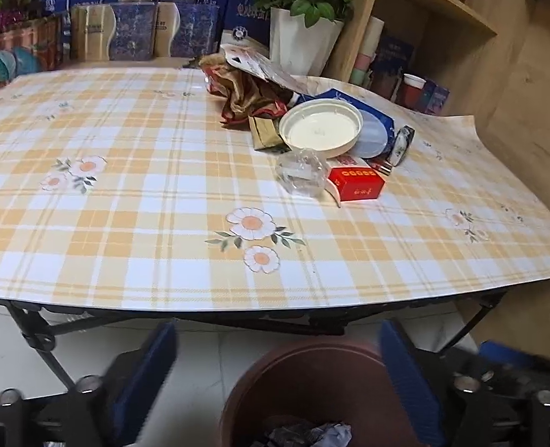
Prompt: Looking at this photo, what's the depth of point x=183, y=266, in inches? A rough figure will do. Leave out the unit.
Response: 8

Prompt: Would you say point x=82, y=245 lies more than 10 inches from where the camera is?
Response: no

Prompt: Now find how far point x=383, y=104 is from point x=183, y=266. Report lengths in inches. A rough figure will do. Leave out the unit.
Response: 26

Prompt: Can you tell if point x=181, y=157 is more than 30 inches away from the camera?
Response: no

